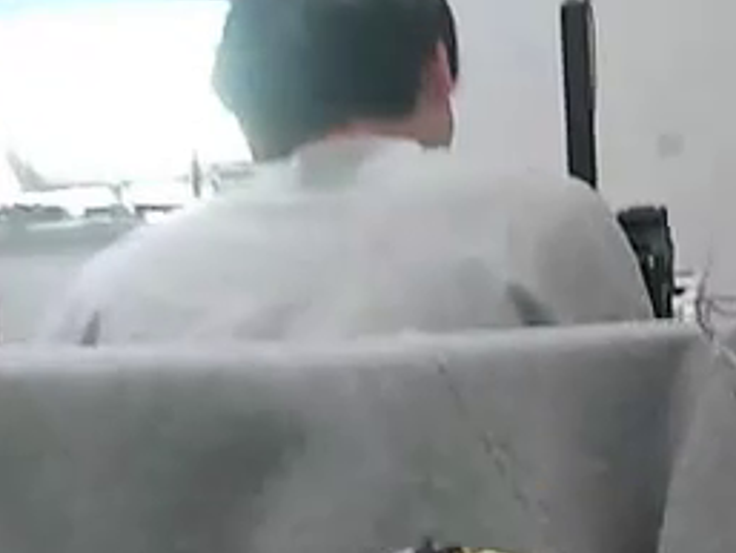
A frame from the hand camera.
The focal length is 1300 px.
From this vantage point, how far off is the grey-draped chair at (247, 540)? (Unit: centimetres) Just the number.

66.4

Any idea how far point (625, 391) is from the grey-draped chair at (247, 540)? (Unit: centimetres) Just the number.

20.6

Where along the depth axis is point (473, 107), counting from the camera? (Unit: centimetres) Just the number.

250.7

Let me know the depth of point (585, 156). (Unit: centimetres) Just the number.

175.3

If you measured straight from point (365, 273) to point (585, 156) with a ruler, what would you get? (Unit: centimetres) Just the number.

90.7

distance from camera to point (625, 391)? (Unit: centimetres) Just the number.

64.3

